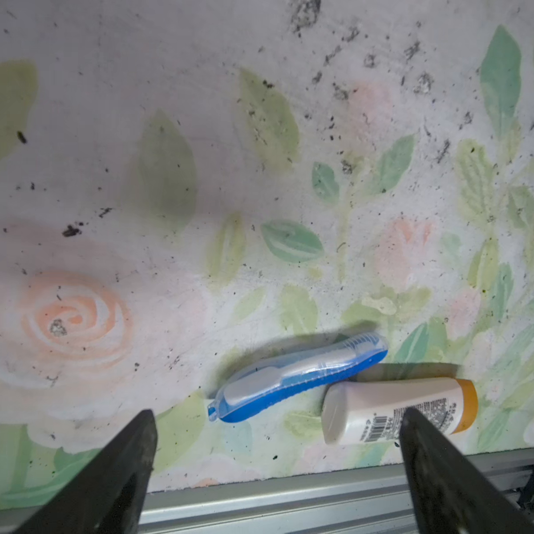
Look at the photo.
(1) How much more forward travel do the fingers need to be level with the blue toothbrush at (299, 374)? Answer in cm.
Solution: 5.6 cm
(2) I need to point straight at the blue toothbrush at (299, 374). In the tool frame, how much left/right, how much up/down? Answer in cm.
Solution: 0.9 cm right / 3.8 cm down
